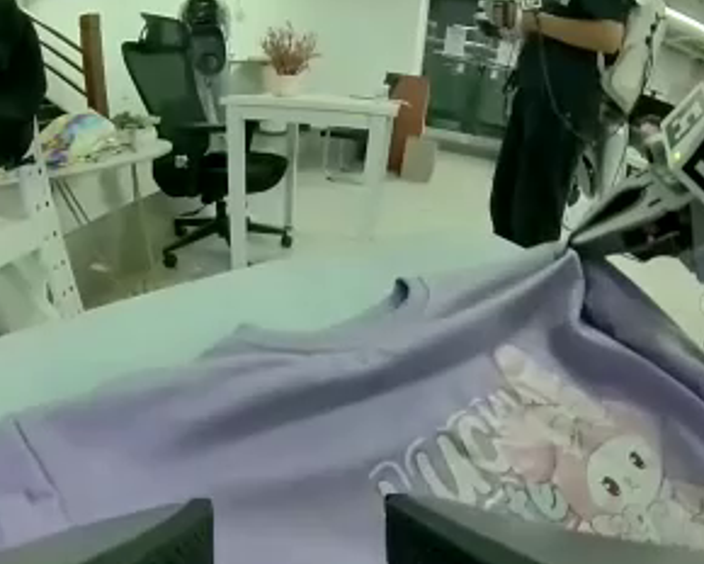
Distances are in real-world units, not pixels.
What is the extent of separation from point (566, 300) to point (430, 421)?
0.682 ft

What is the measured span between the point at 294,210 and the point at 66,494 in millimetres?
2443

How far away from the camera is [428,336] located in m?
0.266

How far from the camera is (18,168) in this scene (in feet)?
1.470

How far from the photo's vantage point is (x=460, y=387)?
0.241 metres

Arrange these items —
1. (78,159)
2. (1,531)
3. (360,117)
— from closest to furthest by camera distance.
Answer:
(1,531), (78,159), (360,117)

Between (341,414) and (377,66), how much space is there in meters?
4.193

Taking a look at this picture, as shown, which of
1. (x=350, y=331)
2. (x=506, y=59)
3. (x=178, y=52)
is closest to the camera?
(x=350, y=331)

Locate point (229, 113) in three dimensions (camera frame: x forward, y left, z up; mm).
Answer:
(1208, 417, 611)

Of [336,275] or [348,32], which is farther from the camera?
[348,32]

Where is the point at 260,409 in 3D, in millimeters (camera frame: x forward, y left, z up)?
(191, 50, -71)

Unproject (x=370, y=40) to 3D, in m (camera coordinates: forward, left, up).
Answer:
(3.551, -0.250, 2.522)

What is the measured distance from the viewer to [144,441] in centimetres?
16.3

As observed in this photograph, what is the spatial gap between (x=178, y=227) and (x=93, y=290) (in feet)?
2.178

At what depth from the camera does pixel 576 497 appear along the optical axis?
17.0 centimetres

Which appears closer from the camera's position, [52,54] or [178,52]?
[178,52]

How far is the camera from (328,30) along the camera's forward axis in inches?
138.57

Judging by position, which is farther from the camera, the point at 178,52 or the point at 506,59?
the point at 506,59

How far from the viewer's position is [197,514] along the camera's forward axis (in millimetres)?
73

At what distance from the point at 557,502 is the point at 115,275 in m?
1.762

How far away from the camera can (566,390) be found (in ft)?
0.816

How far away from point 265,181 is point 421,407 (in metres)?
1.544

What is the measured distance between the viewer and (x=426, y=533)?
72 millimetres
